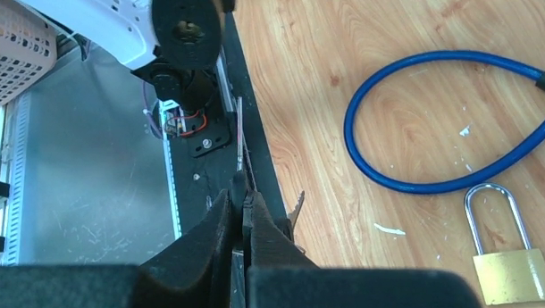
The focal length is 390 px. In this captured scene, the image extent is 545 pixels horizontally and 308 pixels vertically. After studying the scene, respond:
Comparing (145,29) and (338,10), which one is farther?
(338,10)

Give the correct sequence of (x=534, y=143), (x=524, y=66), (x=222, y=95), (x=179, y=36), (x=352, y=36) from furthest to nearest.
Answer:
1. (x=222, y=95)
2. (x=352, y=36)
3. (x=524, y=66)
4. (x=534, y=143)
5. (x=179, y=36)

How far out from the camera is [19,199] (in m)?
0.716

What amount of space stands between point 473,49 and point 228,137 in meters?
0.332

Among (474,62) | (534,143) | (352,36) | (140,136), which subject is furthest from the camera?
(140,136)

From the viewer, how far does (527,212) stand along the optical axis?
0.382 metres

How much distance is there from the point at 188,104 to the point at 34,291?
54.9 cm

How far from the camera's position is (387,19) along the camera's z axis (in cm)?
52.0

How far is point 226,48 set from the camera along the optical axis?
63.9cm

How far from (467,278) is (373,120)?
0.200 meters

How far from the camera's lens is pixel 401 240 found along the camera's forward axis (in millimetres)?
420

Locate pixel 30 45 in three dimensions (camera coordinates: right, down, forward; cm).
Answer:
(-47.6, -21.4, 73.0)

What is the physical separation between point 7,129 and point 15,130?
0.033 m

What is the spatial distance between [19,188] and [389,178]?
692 mm

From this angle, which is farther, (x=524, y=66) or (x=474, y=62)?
(x=474, y=62)

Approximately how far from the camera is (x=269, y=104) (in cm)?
55.3

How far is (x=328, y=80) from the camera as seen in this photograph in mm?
526

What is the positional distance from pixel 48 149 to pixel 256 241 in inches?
30.37

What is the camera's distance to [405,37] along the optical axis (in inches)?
19.70

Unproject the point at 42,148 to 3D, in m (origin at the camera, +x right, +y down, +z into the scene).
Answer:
(-0.456, -0.010, 0.740)

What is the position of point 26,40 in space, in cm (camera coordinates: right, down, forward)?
(-48.0, -22.1, 72.3)

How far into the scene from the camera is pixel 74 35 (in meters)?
0.780

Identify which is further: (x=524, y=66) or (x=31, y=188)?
(x=31, y=188)
